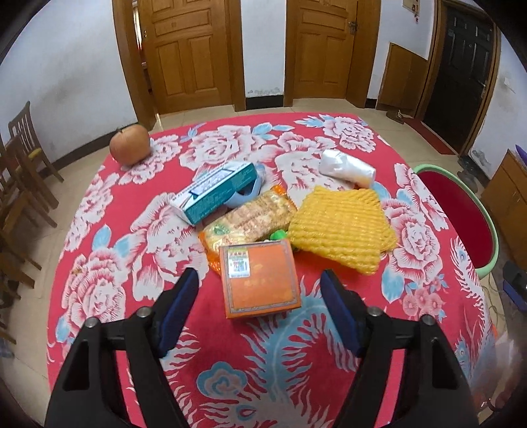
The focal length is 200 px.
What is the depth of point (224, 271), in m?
0.110
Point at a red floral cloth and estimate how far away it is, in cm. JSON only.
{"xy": [282, 369], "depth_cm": 11.9}
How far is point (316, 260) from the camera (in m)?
0.175
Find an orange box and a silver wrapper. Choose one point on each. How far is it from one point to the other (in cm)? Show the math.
Orange box: at (259, 272), depth ~ 11.2 cm
Silver wrapper: at (337, 164), depth ~ 22.7 cm
Difference in the image plane ~ 13.5 cm
Depth difference = 22.7 - 11.2 = 11.5 cm
Straight-line distance = sqrt(difference in the image plane**2 + depth difference**2) = sqrt(13.5**2 + 11.5**2) = 17.7 cm
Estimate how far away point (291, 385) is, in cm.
11.0
